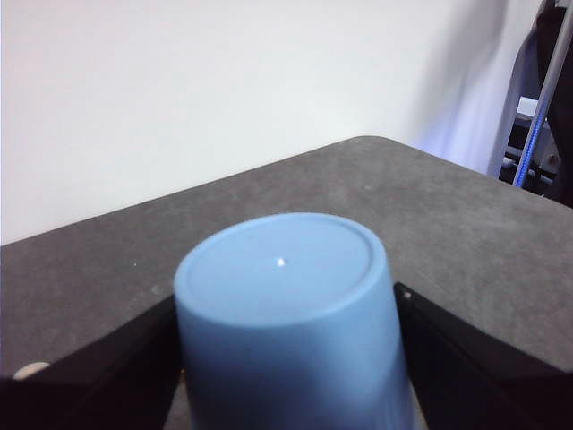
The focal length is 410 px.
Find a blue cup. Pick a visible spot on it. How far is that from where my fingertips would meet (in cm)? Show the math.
Where the fingertips would meet: pixel (292, 297), depth ≈ 13.3 cm
Blue cup: pixel (287, 315), depth ≈ 8.7 cm
Forward = object depth - fingertip depth = 8.7 - 13.3 = -4.6 cm
Right of the fingertips ≈ -0.1 cm
Down from the fingertips ≈ -0.5 cm
Straight-line distance = √(forward² + right² + down²) = √((-4.6)² + (-0.1)² + (-0.5)²) = 4.6 cm
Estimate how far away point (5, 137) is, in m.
0.466
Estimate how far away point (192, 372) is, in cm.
9.9
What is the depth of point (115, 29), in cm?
48.6
